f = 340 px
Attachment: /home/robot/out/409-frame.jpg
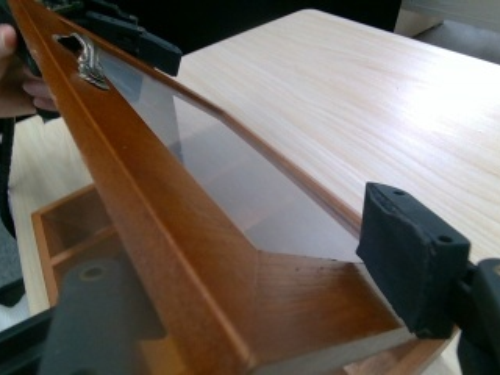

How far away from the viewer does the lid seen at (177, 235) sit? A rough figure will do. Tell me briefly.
The camera is 64 millimeters from the lid seen at (177, 235).
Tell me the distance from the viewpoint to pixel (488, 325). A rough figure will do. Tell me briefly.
It's 62 millimeters away.
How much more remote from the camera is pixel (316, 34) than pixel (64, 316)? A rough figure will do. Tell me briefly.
That's about 537 millimeters.
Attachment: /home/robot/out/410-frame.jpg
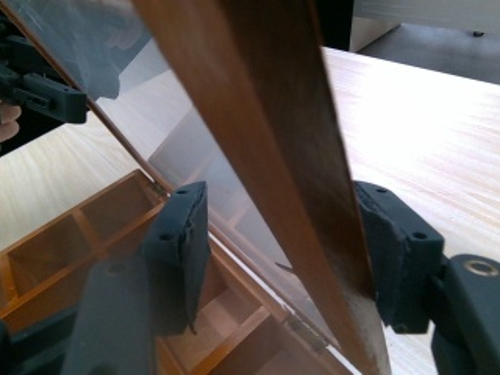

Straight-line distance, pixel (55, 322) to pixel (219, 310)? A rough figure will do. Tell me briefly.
The distance is about 204 millimeters.
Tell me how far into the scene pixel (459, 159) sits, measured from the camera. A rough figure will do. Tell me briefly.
About 313 millimeters from the camera.
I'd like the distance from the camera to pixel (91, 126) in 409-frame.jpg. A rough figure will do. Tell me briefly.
Its depth is about 90 millimeters.
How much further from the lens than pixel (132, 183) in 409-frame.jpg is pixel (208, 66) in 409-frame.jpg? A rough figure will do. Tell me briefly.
About 491 millimeters.
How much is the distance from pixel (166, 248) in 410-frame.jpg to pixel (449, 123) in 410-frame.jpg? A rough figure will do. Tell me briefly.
About 368 millimeters, straight-line.
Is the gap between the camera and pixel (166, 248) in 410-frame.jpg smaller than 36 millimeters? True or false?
False.
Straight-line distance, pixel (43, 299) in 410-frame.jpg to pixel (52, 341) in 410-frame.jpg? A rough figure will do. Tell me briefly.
About 215 millimeters, straight-line.
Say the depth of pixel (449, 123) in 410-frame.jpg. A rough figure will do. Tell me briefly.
Around 352 millimeters.
